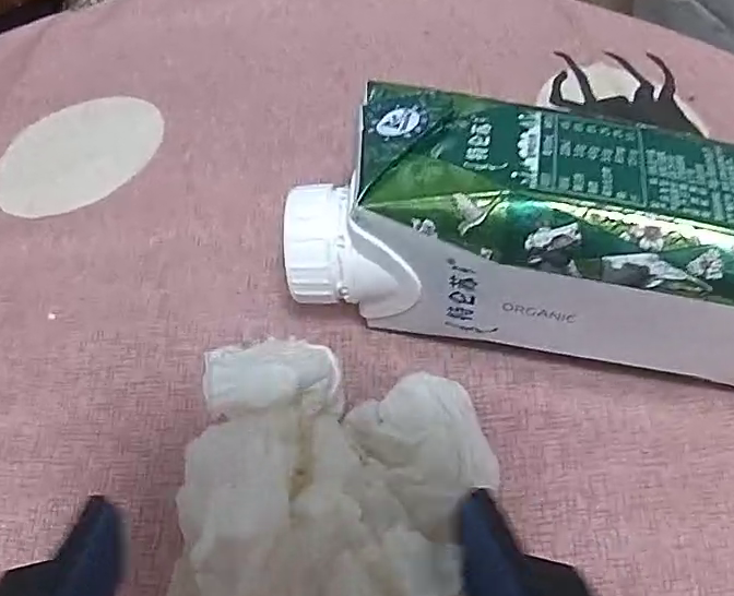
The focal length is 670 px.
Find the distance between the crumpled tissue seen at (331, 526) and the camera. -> Roughly 10.5 cm
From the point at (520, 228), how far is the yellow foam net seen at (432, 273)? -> Yellow foam net not found
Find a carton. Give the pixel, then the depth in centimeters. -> (606, 222), 12.7 cm
